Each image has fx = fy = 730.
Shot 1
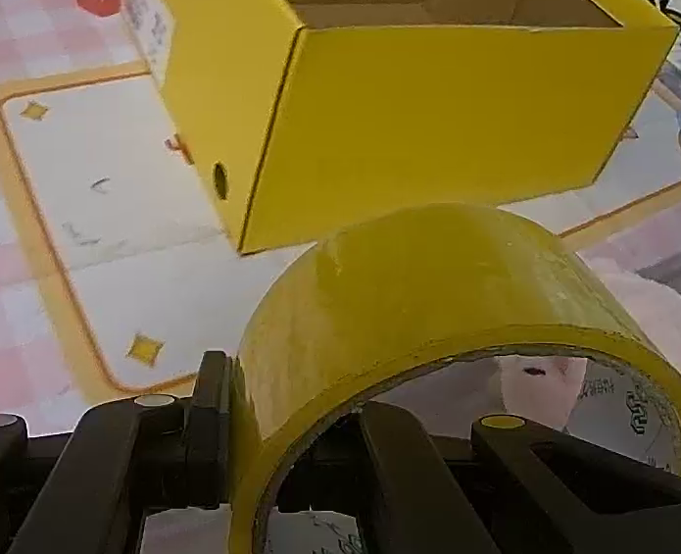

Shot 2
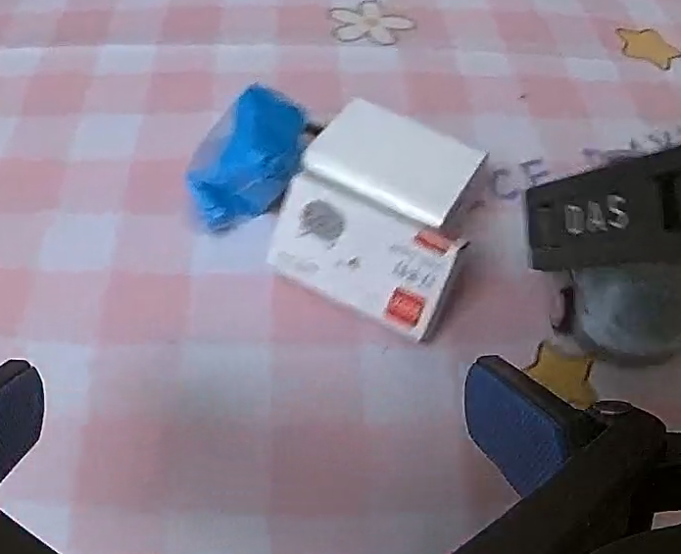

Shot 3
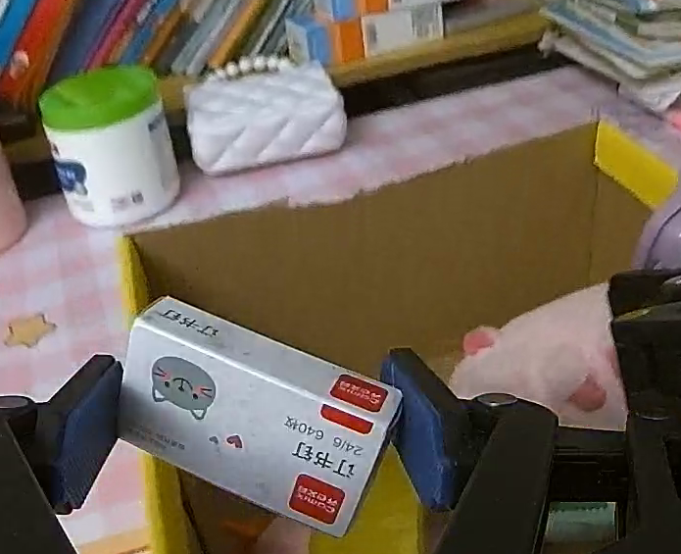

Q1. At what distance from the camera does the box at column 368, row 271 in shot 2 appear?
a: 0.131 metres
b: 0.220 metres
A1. b

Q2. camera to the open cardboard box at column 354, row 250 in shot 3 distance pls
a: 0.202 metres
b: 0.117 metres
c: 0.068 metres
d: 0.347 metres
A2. d

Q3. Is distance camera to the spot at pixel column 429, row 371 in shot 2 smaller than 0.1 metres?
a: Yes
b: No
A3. b

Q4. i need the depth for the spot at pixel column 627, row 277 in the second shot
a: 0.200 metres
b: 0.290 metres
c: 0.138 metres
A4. a

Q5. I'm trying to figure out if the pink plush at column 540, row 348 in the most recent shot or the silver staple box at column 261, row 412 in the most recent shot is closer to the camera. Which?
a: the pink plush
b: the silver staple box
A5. b

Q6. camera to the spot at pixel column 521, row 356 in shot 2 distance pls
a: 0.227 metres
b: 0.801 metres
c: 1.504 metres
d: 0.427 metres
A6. a

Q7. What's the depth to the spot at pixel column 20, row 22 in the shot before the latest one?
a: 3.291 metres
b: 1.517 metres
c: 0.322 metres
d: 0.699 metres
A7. c

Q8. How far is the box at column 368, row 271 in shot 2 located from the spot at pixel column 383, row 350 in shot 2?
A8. 0.025 metres

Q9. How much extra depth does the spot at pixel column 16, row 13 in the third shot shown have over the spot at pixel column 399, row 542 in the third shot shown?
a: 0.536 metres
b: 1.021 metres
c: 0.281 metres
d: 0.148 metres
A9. c

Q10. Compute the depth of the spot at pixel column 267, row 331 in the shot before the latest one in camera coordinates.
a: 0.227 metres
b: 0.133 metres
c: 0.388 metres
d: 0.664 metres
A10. a

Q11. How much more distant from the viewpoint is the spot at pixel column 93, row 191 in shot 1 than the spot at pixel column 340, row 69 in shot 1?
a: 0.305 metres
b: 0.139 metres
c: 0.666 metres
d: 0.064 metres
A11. d

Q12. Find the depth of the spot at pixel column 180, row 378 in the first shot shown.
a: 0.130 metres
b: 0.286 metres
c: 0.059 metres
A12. b

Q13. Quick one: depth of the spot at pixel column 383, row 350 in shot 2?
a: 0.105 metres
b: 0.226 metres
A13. b

